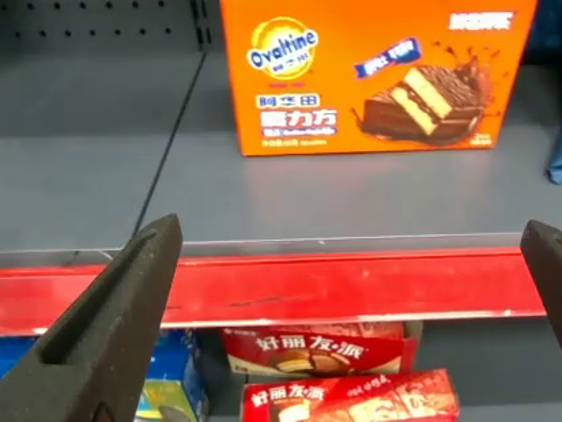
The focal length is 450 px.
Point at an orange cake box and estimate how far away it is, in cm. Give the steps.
Pixel: (374, 75)
Edge pixels: (229, 78), (515, 78)
Span in pixels = 515 − 229 = 286 px
Real span ≈ 17.8 cm
Distance = focal length × real span / span in pixels = 450 × 17.8 / 286 = 28.0 cm
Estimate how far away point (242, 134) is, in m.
0.296
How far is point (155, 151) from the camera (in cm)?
31.5
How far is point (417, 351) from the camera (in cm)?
65.0
